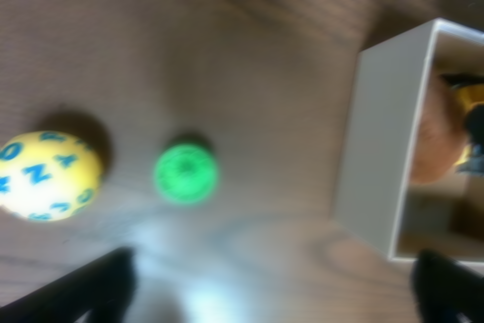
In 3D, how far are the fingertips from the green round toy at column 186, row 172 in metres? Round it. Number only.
0.17
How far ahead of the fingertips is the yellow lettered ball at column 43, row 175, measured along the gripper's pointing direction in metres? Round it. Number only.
0.09
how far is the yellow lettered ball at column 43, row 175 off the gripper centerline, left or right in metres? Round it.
0.15 left
